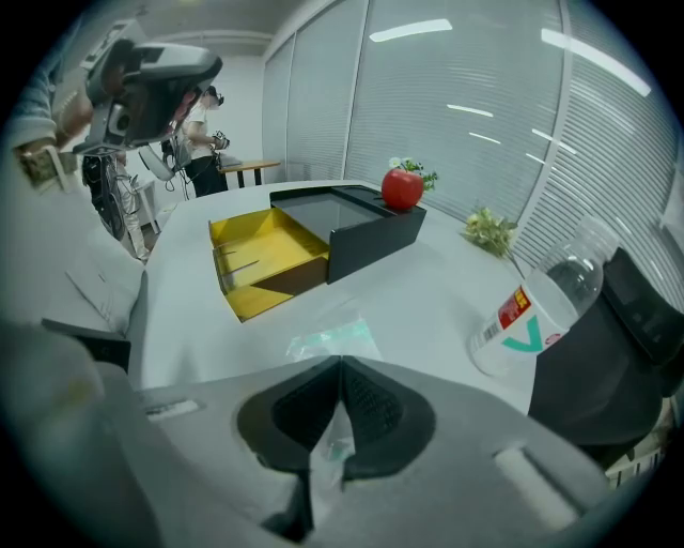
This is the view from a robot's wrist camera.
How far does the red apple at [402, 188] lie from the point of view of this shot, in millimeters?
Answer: 255mm
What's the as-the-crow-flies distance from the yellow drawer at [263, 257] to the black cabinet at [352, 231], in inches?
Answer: 6.0in
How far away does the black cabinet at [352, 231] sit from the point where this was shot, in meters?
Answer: 0.193m
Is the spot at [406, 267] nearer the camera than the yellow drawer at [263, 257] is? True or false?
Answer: false
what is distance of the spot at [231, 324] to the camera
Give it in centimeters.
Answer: 15.7cm
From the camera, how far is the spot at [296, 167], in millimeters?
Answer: 1562mm
